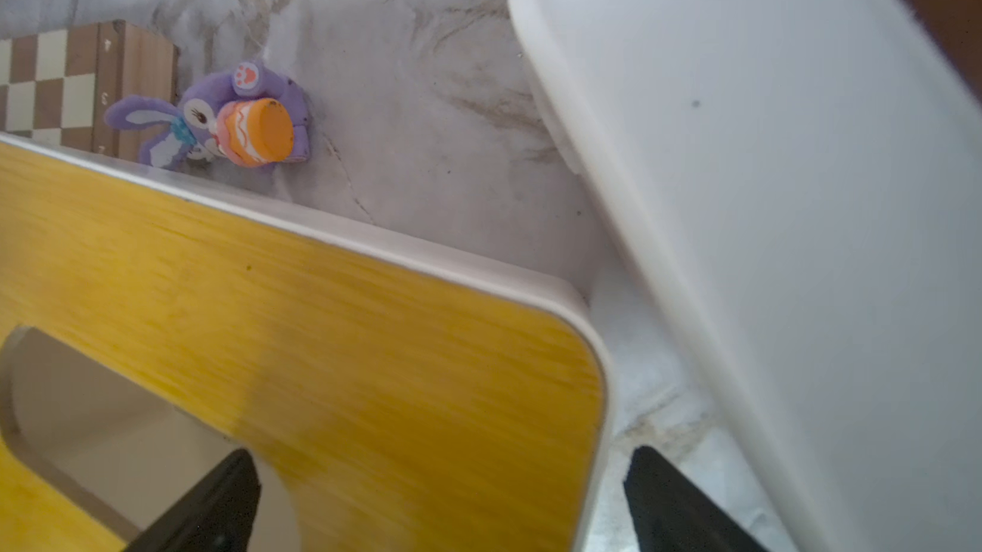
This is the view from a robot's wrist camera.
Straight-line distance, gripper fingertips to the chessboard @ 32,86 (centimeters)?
29.1
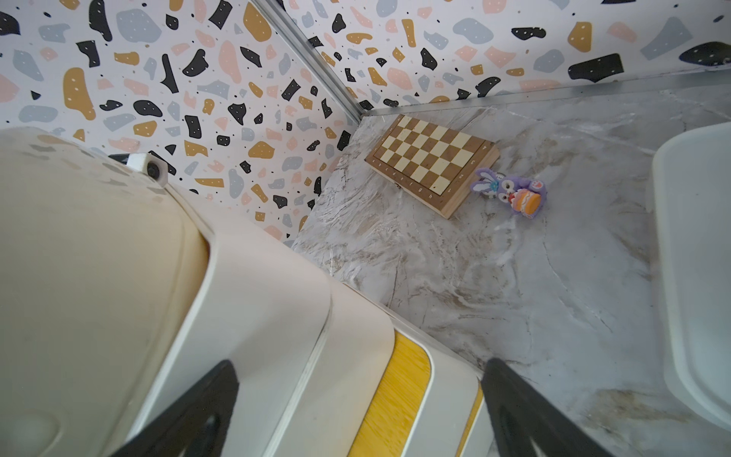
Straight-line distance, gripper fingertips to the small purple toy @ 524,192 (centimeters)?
29.8
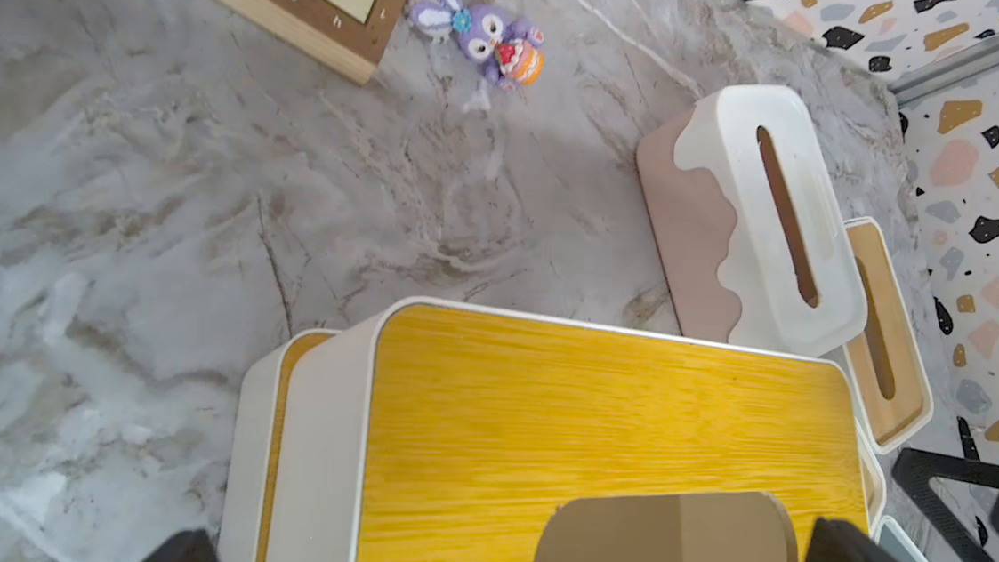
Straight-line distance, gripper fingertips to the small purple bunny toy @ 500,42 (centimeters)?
34.9
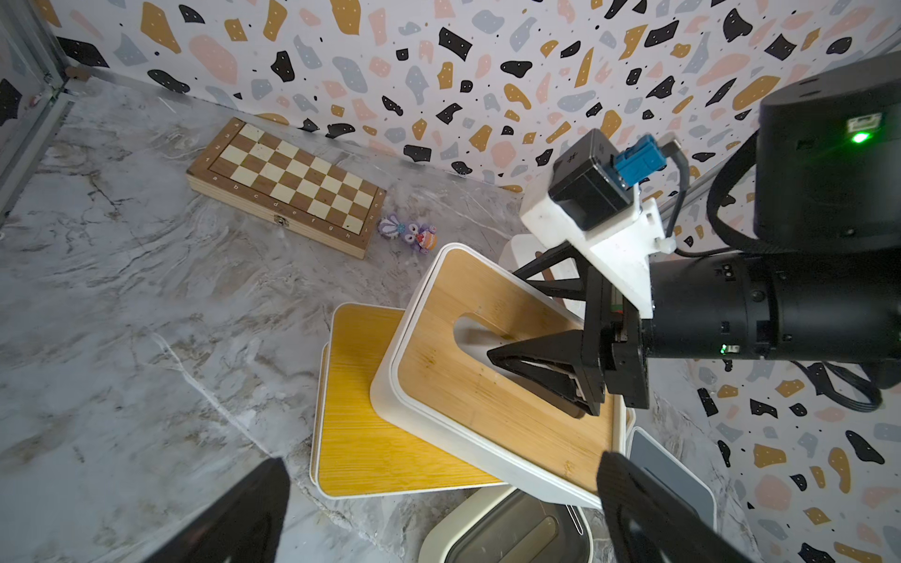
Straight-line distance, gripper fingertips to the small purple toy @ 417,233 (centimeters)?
44.5
